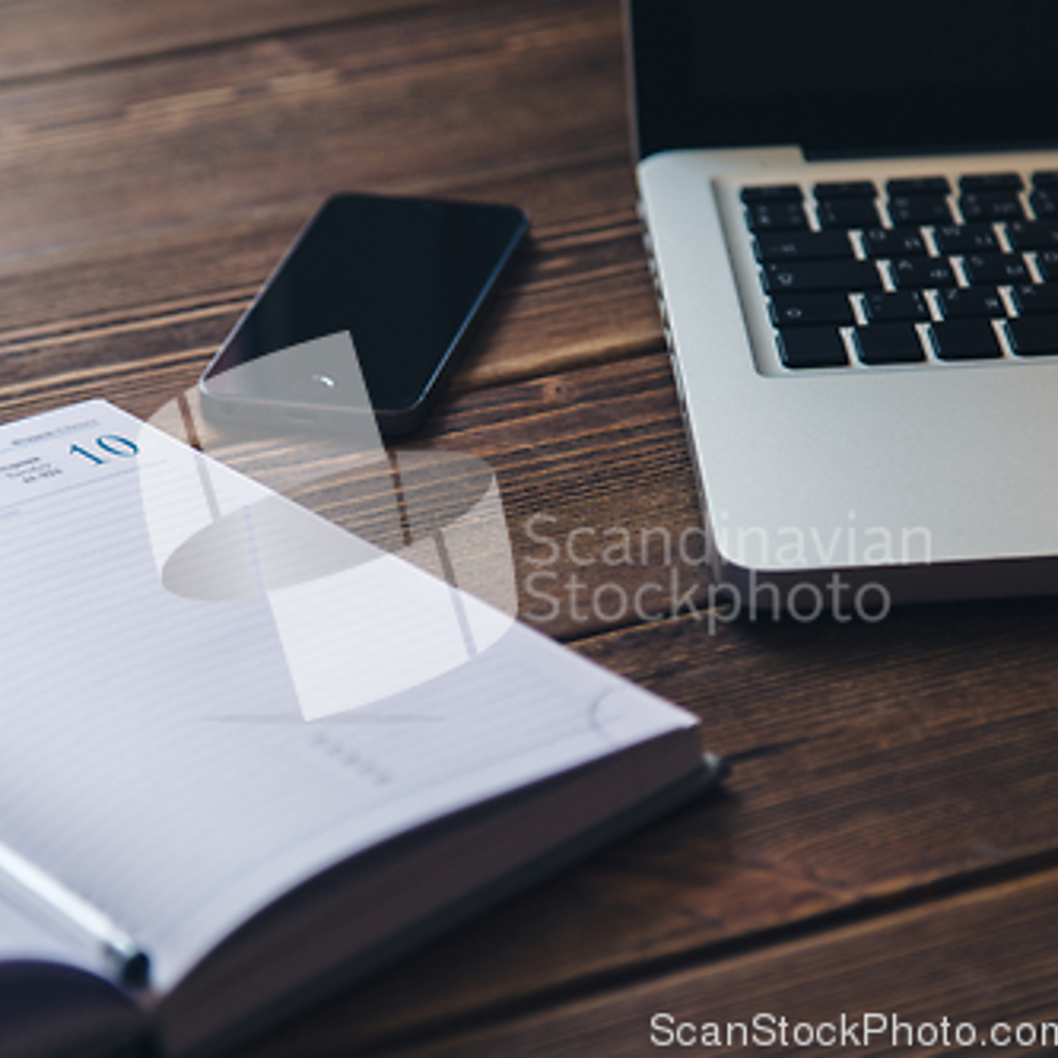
How far back from the lens is the laptop key at (821, 278)?
=> 51.1 cm
What's the straight distance from the laptop key at (821, 278) over to the black smartphone at (370, 300)?
=> 12.6 cm
Along the viewing direction, how far away is the black smartphone?
=> 53.4 cm
Say which is more distant from the camera: point (735, 233) or point (39, 532).
=> point (735, 233)
Based on this photo, what's the distance between point (39, 532) and point (281, 382)?
=> 8.8 cm
So how far away from us is point (1018, 351) in this picture?
=> 49.0 cm
